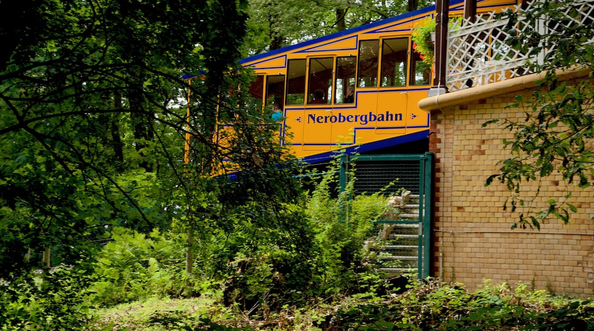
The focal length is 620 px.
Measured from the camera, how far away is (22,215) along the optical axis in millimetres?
5684

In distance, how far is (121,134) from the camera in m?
7.09

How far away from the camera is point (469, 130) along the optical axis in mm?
9422

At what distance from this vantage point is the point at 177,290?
11445 mm

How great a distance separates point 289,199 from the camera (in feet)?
20.7

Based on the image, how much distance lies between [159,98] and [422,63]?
932cm

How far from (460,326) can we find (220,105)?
3.69 m

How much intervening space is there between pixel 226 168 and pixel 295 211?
952 mm

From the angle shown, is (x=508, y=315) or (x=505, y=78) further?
(x=505, y=78)

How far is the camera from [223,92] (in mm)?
5930

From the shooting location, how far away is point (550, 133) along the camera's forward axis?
5.41 meters

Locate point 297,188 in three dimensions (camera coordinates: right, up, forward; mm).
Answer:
(9, -241, 6445)

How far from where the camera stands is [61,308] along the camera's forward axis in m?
6.02

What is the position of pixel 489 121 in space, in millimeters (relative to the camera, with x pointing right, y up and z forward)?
(1661, 378, 5340)

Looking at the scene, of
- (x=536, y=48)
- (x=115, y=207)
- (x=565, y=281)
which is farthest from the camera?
(x=565, y=281)

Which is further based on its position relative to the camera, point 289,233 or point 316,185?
point 316,185

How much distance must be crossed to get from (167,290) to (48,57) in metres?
6.15

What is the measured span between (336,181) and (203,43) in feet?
16.2

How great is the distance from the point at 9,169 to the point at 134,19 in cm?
187

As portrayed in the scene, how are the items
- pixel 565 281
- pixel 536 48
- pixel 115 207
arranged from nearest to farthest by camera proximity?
pixel 536 48
pixel 115 207
pixel 565 281

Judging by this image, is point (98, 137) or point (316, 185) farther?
point (316, 185)

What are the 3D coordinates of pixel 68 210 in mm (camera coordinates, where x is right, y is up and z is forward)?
(-2111, -415, 5715)

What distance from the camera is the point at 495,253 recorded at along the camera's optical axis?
9.19m
